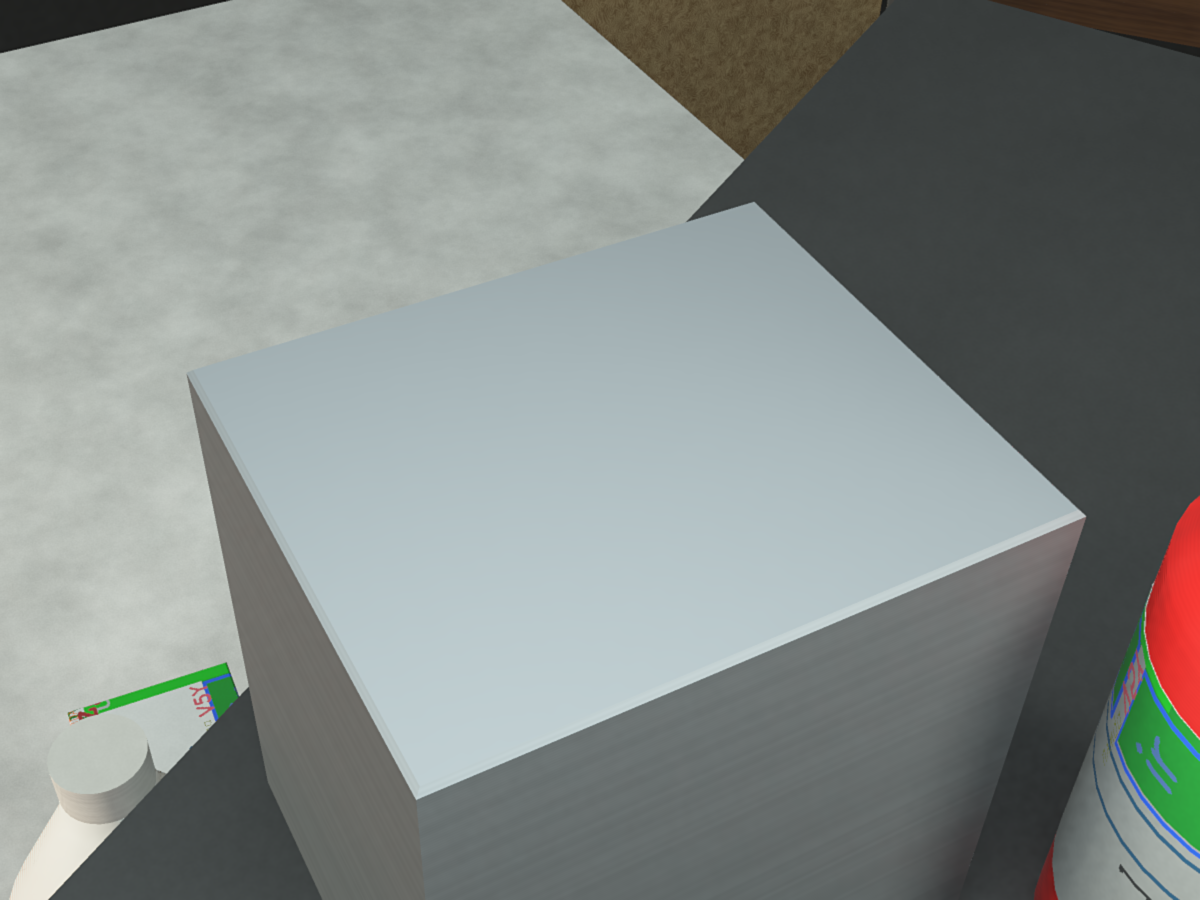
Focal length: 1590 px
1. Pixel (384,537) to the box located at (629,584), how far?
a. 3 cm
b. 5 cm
a
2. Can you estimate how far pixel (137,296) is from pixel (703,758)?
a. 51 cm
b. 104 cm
b
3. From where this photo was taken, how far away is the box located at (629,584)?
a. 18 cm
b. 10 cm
a
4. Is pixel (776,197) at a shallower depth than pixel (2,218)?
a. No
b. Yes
b
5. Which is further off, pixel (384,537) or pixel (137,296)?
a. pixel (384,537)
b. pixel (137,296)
b
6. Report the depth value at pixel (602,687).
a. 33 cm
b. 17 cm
b
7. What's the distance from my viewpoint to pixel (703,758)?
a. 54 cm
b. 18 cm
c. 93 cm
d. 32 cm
b
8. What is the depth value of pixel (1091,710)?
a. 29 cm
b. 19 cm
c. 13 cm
a
